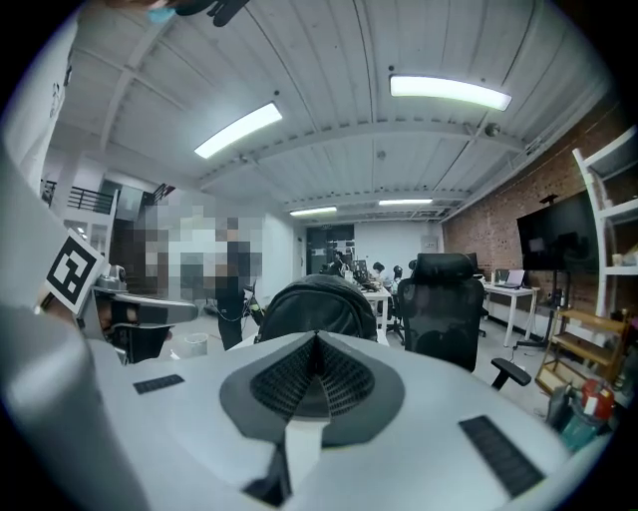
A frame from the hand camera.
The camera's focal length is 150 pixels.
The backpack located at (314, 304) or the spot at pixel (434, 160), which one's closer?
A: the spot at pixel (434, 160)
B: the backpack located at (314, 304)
B
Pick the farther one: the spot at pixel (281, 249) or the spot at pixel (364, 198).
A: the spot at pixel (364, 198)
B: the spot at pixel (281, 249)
B
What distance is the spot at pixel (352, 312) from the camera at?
1 ft
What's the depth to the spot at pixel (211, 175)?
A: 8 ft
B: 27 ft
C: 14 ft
A
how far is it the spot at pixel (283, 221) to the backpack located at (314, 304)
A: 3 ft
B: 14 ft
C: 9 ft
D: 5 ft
B
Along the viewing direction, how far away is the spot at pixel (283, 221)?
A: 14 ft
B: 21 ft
A
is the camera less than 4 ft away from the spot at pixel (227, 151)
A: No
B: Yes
A
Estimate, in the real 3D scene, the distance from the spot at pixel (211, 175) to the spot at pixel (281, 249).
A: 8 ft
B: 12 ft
A
